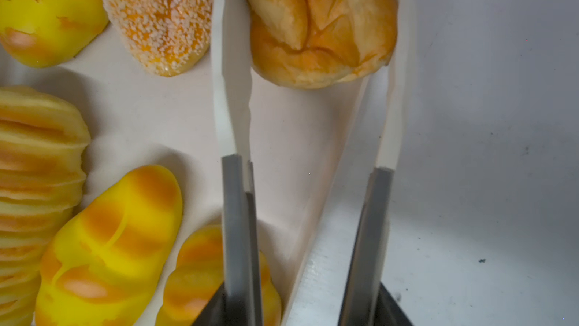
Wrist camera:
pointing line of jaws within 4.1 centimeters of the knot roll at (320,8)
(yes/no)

no

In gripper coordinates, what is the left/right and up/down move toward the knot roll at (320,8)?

In gripper coordinates, pointing the fingers straight at the knot roll at (320,8) calls for a shift of 0.9 centimeters to the right and 9.2 centimeters up.

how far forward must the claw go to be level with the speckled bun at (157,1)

The speckled bun at (157,1): 7.0 centimeters.

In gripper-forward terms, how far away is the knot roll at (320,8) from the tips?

Roughly 5.7 centimeters ahead of the tips.

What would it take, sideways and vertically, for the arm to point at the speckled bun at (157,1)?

Roughly 6.7 centimeters to the left and 9.5 centimeters up.

